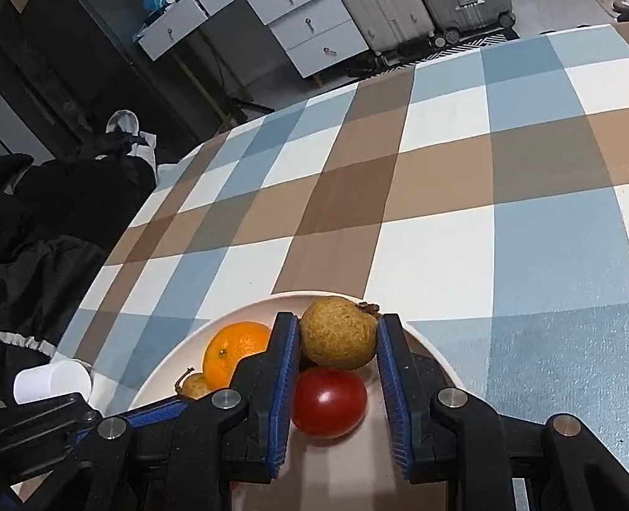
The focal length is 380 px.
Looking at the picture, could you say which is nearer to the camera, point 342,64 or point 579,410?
point 579,410

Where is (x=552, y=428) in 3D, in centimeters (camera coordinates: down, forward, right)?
(3.8, 6.4, 5.0)

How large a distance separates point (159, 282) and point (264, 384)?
0.943ft

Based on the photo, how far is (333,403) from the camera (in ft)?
0.454

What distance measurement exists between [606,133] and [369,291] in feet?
0.564

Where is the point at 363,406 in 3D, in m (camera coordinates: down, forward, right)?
(0.061, 0.145, 0.019)

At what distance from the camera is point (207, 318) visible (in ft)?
0.876

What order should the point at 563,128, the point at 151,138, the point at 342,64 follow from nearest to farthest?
the point at 563,128, the point at 151,138, the point at 342,64

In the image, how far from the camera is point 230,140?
489 mm

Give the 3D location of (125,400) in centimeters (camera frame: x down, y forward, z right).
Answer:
(11.6, 25.9, -15.0)

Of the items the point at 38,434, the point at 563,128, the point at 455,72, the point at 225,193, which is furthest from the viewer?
the point at 225,193

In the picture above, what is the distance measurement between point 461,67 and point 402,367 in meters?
0.300

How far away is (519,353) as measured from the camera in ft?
0.446

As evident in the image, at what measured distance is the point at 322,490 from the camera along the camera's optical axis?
0.141 m

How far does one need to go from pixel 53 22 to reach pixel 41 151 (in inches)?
49.28

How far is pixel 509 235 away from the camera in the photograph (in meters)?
0.173

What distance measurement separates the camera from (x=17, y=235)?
611 mm

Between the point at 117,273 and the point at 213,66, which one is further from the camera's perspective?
the point at 213,66

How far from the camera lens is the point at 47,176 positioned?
27.64 inches

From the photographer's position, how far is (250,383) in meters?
0.092

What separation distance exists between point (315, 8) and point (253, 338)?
1657mm

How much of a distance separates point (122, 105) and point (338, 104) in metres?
2.097
